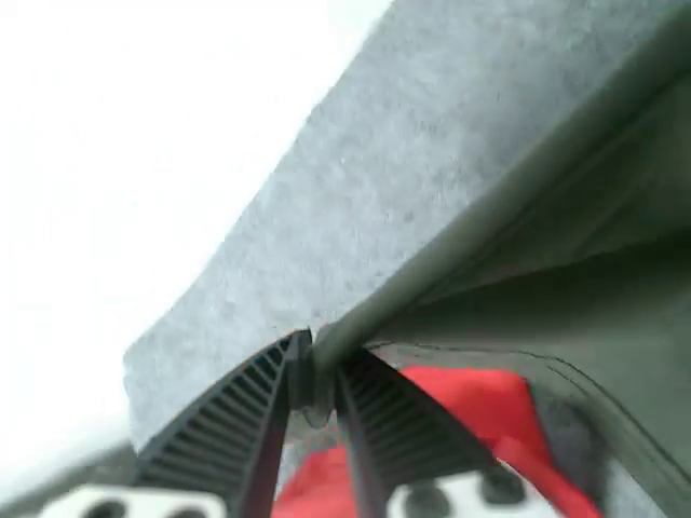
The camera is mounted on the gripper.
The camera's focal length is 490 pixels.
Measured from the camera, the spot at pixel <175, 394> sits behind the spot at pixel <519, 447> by 25.8cm.
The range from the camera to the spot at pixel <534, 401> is 26.7cm.
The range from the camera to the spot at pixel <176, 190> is 40.0cm.
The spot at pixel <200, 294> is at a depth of 46.0cm.
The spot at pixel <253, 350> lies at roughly 41.1cm from the camera.
